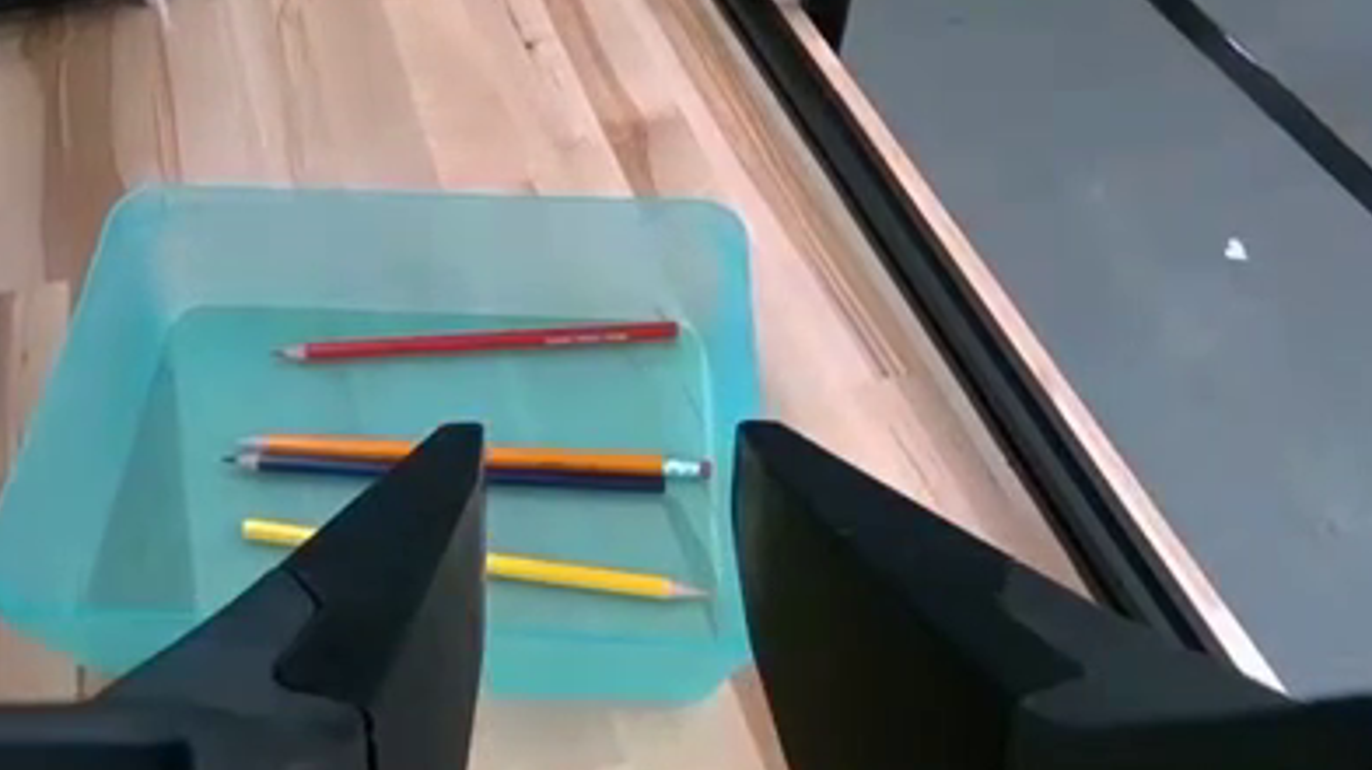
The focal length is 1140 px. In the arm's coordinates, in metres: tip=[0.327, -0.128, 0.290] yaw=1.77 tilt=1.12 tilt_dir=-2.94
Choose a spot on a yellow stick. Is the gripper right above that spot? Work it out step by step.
Yellow stick: at (537, 572)
Spot straight below the gripper: below the image
Gap right in the image ≈ -0.005 m
Gap up in the image ≈ 0.151 m
Image right, in the arm's axes = (cos(yaw), sin(yaw)) = (cos(1.77), sin(1.77)) = (-0.198, 0.980)
Image up, in the arm's axes = (-sin(yaw), cos(yaw)) = (-0.980, -0.198)
Move = gap right · image right + gap up · image up = -0.005 · (-0.198, 0.980) + 0.151 · (-0.980, -0.198) = (-0.147, -0.035) m
New position = tip + move = (0.327, -0.128) + (-0.147, -0.035) = (0.180, -0.163) m
Distance to move = √((-0.147)² + (-0.035)²) = 0.151 m
Lined up (within 0.02 m)? 0.151 ≥ 0.02, so no
